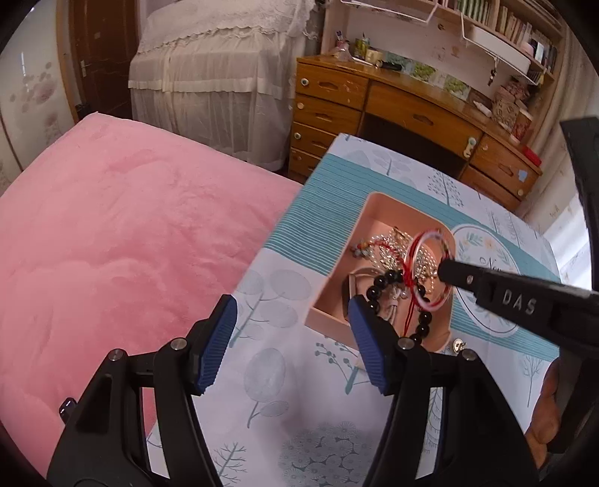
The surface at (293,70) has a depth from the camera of 89.4 centimeters.
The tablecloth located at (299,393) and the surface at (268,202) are 38.9 centimeters apart.
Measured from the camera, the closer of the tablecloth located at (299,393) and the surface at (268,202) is the tablecloth located at (299,393).
